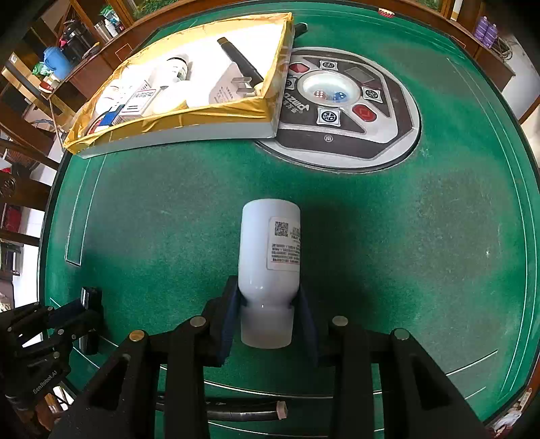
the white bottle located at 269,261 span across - 3 centimeters.
